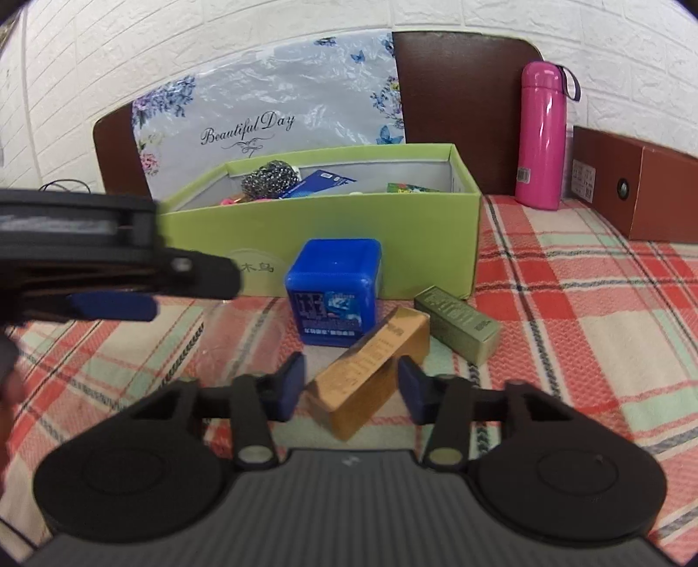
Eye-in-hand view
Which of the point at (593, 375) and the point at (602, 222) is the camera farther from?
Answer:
The point at (602, 222)
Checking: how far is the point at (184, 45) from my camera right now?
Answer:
Approximately 397 mm
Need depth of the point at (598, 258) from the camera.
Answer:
Approximately 253 mm
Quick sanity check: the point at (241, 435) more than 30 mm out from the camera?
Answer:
Yes
